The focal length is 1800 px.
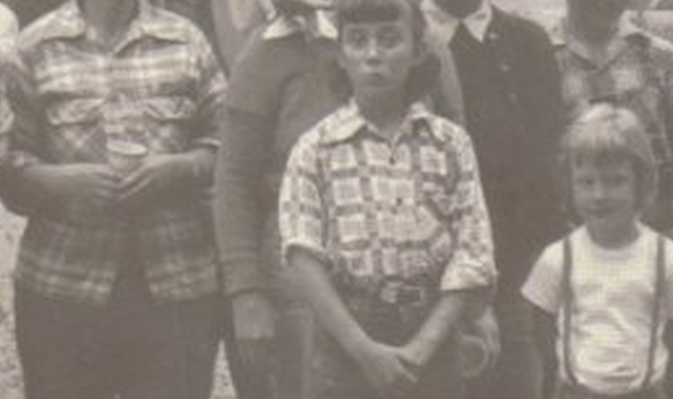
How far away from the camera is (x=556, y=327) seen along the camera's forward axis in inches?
177

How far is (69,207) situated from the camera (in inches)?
174

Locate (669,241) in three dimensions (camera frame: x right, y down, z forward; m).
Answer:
(0.81, 0.10, 4.39)

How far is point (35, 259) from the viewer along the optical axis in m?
4.50

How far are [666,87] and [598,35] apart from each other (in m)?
0.24

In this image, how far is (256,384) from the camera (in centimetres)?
477

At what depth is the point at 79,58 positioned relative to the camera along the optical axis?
14.6 feet

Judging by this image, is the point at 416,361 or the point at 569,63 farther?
the point at 569,63

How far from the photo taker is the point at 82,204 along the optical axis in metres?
4.41

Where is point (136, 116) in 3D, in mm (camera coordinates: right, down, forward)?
(-493, -206, 4487)

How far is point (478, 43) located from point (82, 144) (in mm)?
1023

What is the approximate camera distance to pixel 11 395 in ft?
29.0

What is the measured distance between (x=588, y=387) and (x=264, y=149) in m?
0.97

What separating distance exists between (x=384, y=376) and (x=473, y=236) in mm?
394

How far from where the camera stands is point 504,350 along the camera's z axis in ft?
15.0

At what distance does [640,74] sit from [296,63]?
1.04 m

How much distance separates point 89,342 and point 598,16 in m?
1.59

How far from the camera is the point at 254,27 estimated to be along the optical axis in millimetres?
4897

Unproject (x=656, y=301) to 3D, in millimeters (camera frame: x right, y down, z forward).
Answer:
(764, 243, 4289)
